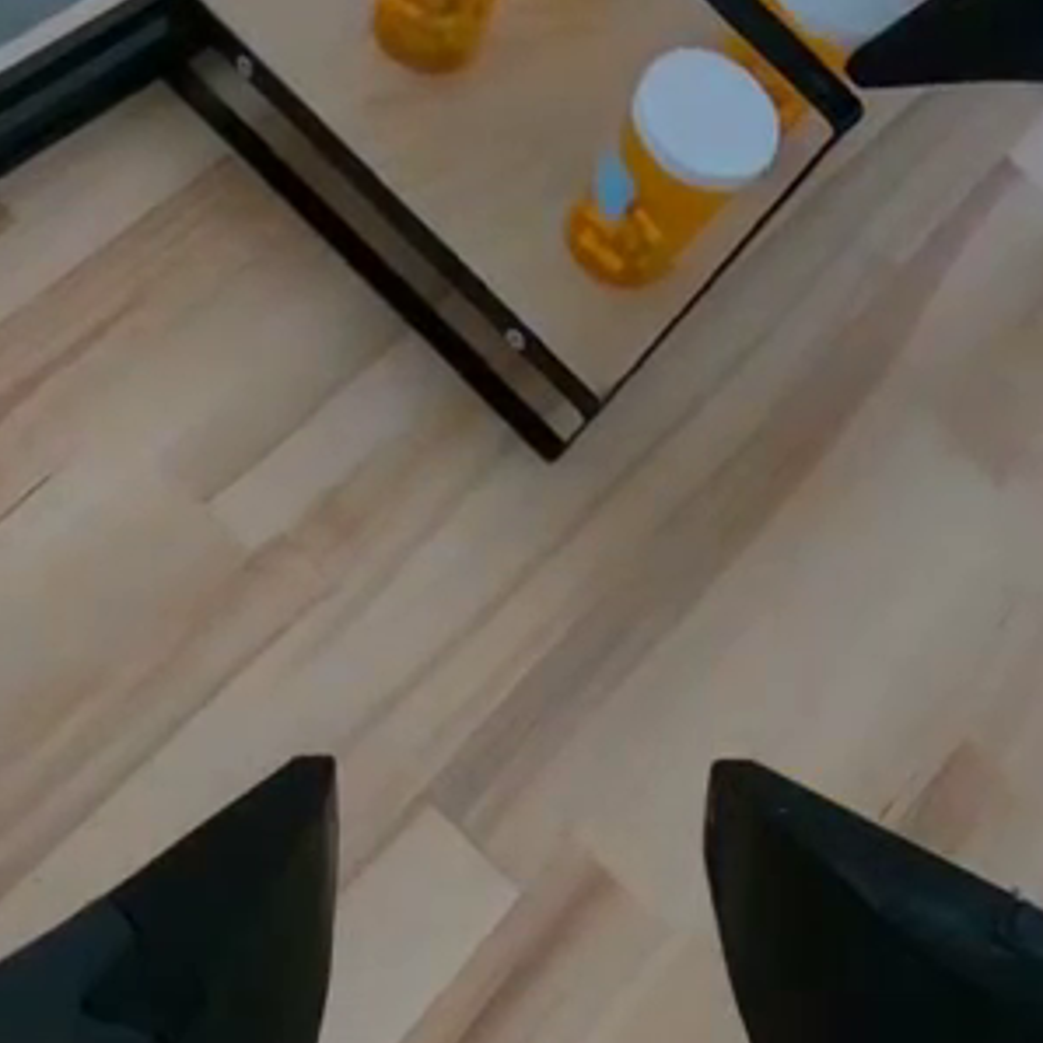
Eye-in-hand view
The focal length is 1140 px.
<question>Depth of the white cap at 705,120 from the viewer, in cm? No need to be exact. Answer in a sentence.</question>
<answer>From where the picture was taken, the white cap at 705,120 is about 33 cm away.</answer>
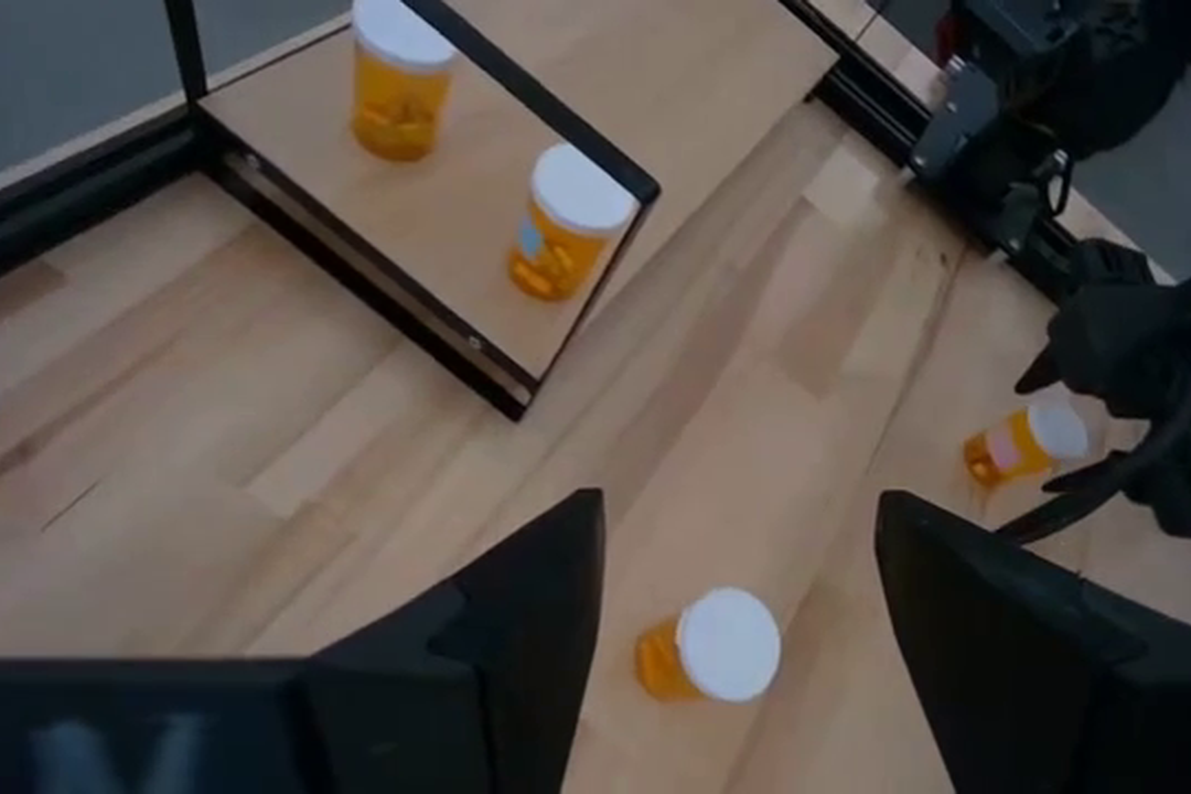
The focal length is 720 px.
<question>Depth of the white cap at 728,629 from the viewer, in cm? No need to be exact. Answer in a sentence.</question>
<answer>From where the picture was taken, the white cap at 728,629 is about 30 cm away.</answer>
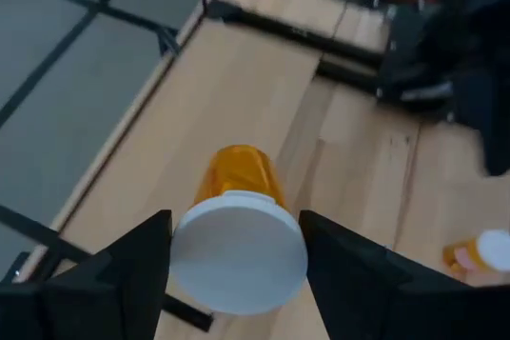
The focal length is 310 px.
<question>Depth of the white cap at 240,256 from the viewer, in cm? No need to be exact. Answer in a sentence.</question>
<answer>From where the picture was taken, the white cap at 240,256 is about 10 cm away.</answer>
